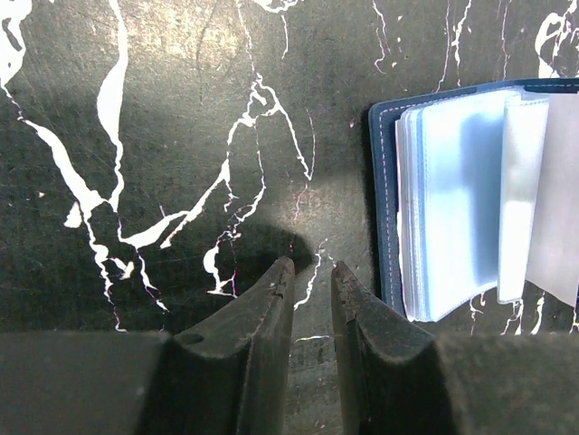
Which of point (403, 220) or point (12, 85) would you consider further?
point (403, 220)

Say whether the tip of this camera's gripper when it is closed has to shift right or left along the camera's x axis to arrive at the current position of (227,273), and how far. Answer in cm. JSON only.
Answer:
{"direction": "left", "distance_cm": 3.1}

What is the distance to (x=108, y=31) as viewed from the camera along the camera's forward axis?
0.374ft

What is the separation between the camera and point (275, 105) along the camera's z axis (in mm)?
137

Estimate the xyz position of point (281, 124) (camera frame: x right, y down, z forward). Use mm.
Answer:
(-2, -33, 140)

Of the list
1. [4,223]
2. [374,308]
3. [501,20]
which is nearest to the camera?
[374,308]

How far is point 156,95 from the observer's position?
0.123 m

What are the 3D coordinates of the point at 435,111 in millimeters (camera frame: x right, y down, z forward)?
(56, -40, 145)

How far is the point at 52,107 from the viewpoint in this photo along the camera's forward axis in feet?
0.373

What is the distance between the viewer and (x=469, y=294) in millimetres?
184

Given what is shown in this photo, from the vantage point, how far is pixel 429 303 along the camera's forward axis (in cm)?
17.1

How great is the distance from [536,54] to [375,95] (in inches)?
3.71

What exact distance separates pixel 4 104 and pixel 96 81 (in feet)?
0.078

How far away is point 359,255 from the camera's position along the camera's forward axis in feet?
0.551

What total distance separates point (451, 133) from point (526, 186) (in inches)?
1.63

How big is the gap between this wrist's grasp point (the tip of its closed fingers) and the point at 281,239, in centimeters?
1.5

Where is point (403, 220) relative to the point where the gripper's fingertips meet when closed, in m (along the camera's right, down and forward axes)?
(0.039, -0.018, 0.010)

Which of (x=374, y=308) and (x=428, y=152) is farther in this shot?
(x=428, y=152)

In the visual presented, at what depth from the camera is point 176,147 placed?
0.423 feet

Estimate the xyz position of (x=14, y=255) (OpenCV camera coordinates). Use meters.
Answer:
(-0.080, 0.011, 0.120)

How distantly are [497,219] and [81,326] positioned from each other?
175 mm

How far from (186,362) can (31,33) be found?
0.355ft

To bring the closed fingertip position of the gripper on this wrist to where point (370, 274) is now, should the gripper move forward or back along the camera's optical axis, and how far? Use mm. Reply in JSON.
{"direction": "forward", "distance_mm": 24}

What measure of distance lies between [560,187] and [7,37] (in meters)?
0.191

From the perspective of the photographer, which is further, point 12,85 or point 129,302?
point 129,302

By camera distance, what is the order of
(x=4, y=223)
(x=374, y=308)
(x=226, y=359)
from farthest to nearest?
(x=4, y=223) > (x=374, y=308) > (x=226, y=359)

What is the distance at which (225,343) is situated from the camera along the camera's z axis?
72 millimetres
